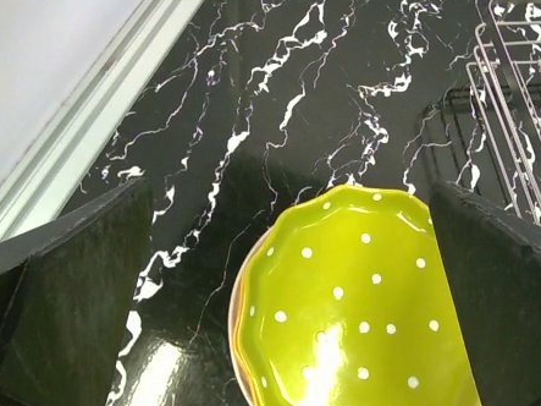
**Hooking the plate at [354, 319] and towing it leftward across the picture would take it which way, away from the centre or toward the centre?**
toward the centre

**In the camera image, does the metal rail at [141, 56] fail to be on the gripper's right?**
yes

